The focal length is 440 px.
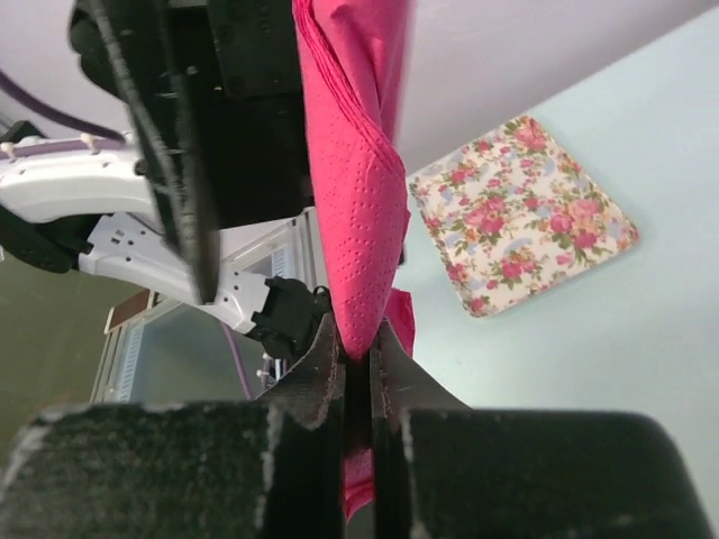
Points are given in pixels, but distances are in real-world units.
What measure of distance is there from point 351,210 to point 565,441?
0.071 meters

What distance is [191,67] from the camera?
0.159 m

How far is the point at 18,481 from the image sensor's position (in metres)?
0.032

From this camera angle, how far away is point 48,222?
41.2 centimetres

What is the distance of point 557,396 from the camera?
1.469ft

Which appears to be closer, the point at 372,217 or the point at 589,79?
the point at 372,217

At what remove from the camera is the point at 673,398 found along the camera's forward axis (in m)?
0.398

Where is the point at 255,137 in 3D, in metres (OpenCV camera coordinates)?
(-0.044, -0.055, 0.178)

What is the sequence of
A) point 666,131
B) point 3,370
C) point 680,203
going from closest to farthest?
point 680,203, point 666,131, point 3,370

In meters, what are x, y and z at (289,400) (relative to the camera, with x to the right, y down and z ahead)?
(-0.013, 0.023, 0.079)

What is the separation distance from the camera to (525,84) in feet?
2.325

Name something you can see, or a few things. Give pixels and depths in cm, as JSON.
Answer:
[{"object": "pink paper", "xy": [356, 215], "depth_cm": 9.6}]

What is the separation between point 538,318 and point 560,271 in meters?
0.064

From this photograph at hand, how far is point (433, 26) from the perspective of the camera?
0.622 metres

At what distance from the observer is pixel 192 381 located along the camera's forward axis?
743 mm

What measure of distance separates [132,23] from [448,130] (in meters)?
0.669

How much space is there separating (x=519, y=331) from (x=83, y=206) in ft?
1.491

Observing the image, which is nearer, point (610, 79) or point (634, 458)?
point (634, 458)
